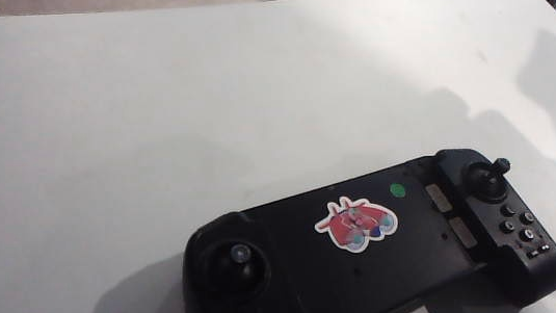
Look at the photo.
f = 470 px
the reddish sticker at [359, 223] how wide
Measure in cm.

3.5

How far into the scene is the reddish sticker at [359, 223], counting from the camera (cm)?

27.0

